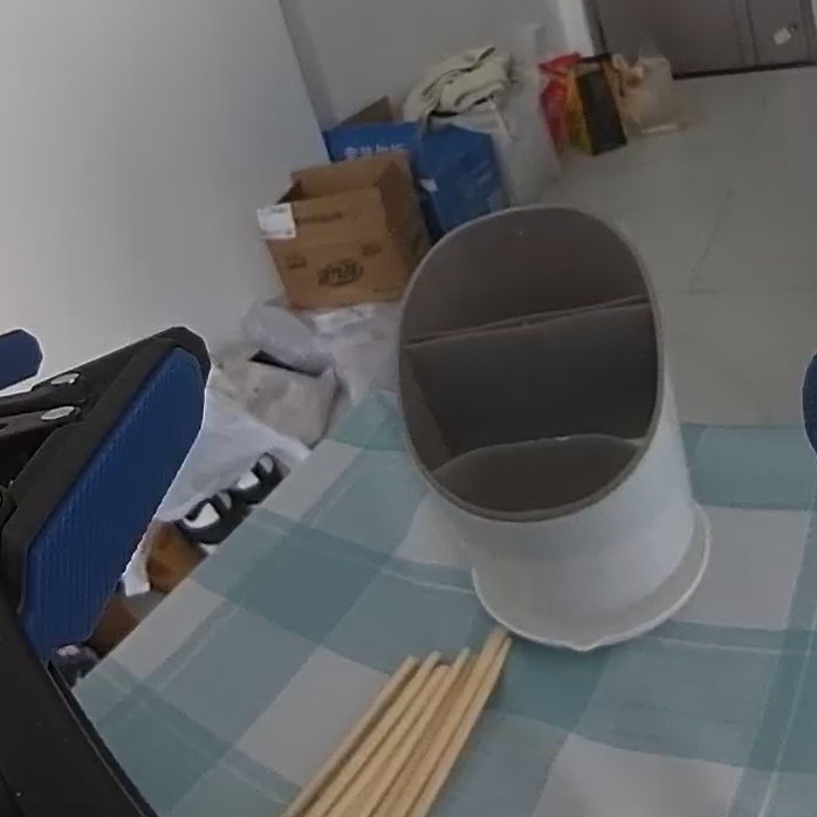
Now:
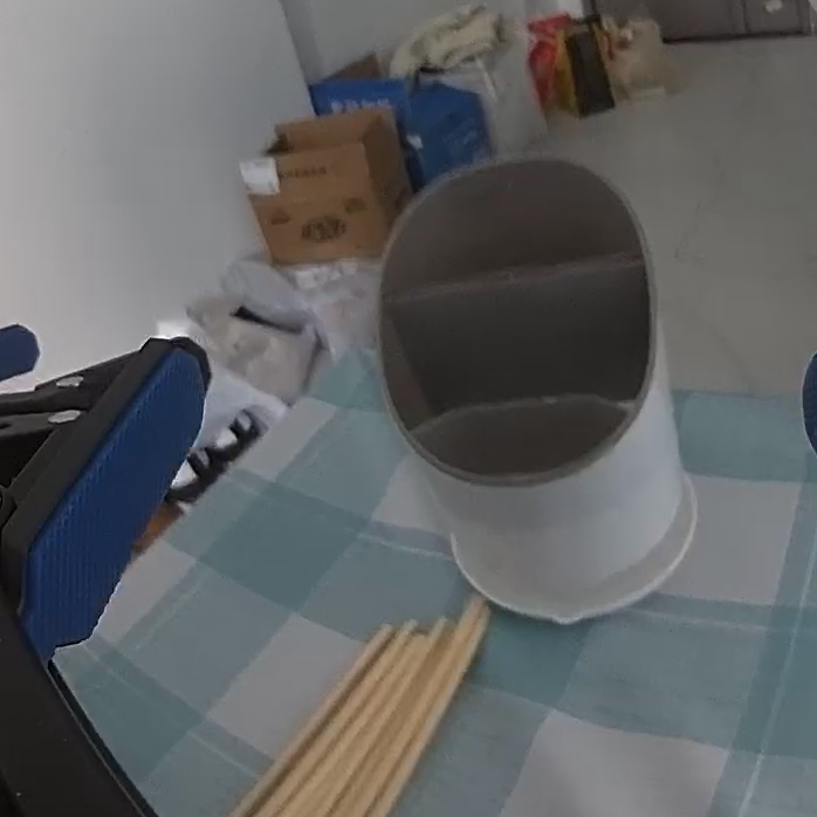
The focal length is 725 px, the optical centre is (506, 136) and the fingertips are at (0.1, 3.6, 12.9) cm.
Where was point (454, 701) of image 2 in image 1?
[477, 727]
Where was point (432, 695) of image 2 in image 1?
[455, 723]
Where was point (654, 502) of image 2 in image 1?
[668, 533]
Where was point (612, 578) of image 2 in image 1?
[628, 607]
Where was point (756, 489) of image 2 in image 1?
[767, 518]
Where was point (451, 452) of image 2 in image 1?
[470, 490]
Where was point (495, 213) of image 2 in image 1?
[508, 261]
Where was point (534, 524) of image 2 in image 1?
[551, 557]
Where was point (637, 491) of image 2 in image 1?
[650, 522]
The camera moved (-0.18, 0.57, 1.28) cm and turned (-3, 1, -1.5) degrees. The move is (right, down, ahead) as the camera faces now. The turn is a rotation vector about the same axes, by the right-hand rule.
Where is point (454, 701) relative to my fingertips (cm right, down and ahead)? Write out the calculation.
Match in image 1: (477, 727)
Lens distortion: too large to triangulate
Depth by eye ~ 23.0 cm
Right of the camera ~ -2.1 cm
Down from the camera ~ 23.2 cm
From the fingertips = (right, down, depth) - fingertips = (-2.1, 23.2, 23.0) - (0.1, 3.6, 12.9) = (-2.2, 19.6, 10.1) cm
If I closed now, would that point be between the fingertips? no
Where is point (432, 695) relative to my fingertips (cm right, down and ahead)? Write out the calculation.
Match in image 1: (455, 723)
Lens distortion: too large to triangulate
Depth by eye ~ 22.8 cm
Right of the camera ~ -3.0 cm
Down from the camera ~ 22.7 cm
From the fingertips = (right, down, depth) - fingertips = (-3.0, 22.7, 22.8) - (0.1, 3.6, 12.9) = (-3.1, 19.1, 9.9) cm
If I closed now, would that point be between the fingertips? no
